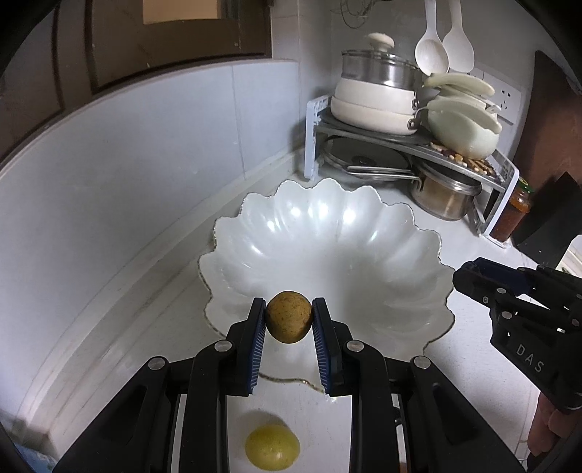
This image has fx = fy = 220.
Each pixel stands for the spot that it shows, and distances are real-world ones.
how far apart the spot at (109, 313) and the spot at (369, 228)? Just about 37.1 centimeters.
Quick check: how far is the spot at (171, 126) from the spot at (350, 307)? They're about 29.7 centimeters apart.
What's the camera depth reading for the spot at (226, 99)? Looks like 25.2 centimeters.
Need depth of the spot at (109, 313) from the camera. Somewhere near 19.9 centimeters.
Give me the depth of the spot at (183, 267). Around 29.4 centimeters.
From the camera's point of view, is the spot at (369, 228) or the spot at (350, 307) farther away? the spot at (369, 228)
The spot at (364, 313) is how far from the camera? Maybe 23.9 centimeters.
